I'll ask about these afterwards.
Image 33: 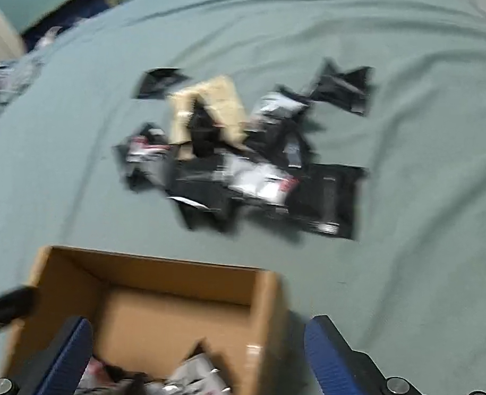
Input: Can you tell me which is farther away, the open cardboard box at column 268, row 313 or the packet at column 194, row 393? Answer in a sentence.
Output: The packet is further away.
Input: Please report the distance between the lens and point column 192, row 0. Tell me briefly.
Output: 649 millimeters or so.
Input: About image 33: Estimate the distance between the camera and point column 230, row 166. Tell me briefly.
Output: About 271 millimeters from the camera.
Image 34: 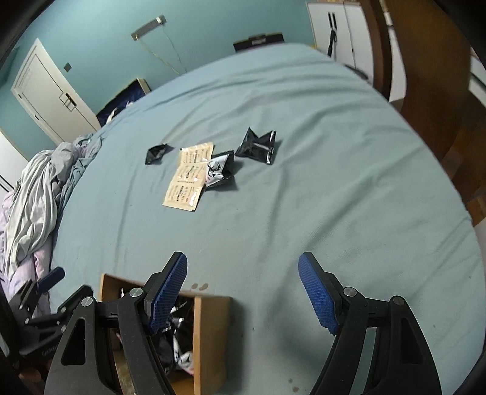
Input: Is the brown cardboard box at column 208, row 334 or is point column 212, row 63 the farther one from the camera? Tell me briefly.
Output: Probably point column 212, row 63.
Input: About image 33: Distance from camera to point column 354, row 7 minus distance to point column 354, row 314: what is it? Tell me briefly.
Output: by 249 millimeters
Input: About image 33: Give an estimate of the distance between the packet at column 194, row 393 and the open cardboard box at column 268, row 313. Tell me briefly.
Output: About 85 millimeters apart.
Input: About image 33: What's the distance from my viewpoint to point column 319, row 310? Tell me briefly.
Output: 216 millimeters from the camera.
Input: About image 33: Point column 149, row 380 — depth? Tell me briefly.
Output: Approximately 209 millimeters.
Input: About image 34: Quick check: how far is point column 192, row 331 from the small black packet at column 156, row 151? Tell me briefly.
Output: About 364 millimeters.
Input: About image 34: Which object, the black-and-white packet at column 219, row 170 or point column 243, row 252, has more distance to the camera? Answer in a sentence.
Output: The black-and-white packet at column 219, row 170 is farther.
